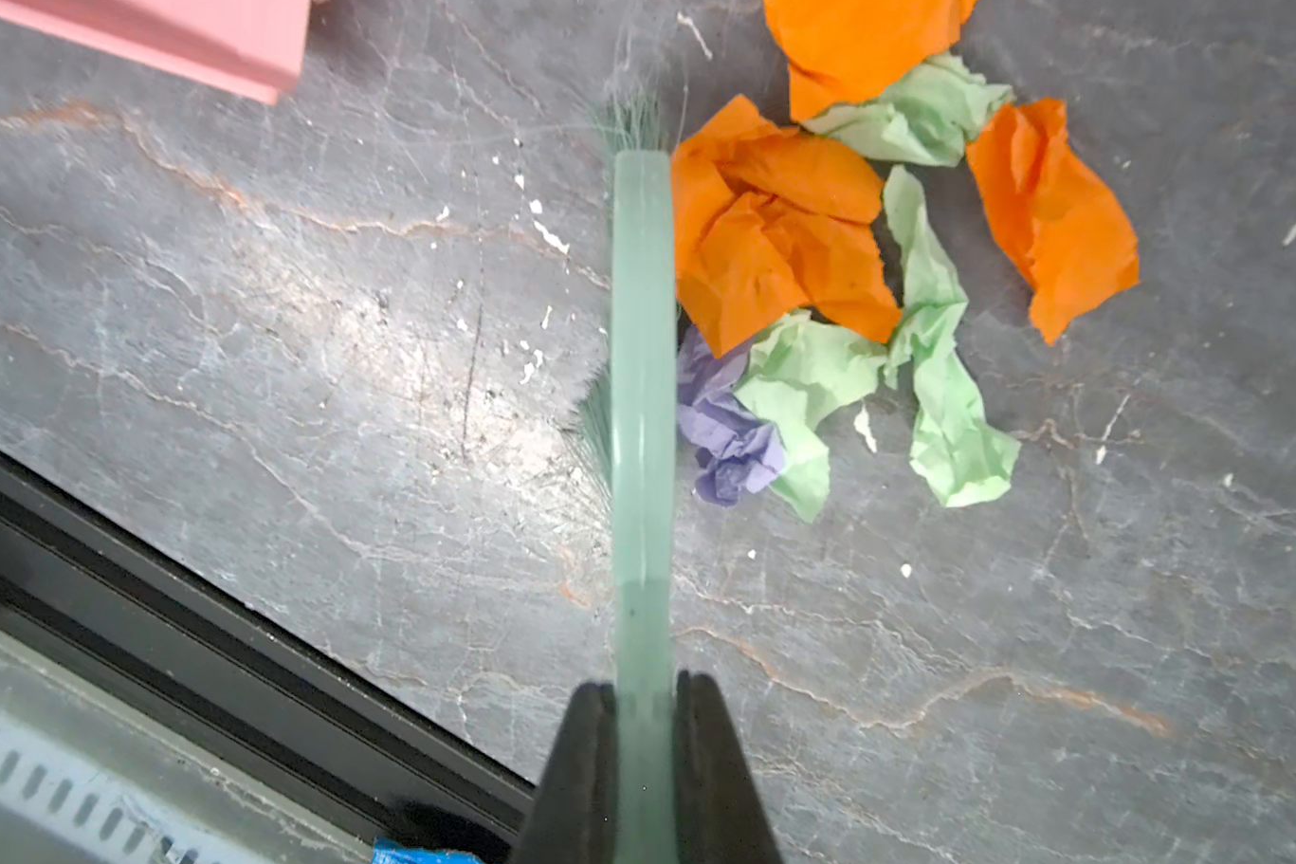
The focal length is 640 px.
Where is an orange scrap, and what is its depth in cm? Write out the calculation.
Position in the image: (1062, 229)
Endpoints: (1000, 111), (1097, 305)
Size in the image = √((1097 - 1000)² + (305 - 111)²) = 217 px
True size ≈ 6.6 cm
Distance from the camera = focal length × true size / size in the image = 640 × 6.6 / 217 = 19.5 cm
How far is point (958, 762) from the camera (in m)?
0.26
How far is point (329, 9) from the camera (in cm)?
19.5
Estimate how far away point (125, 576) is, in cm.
23.6
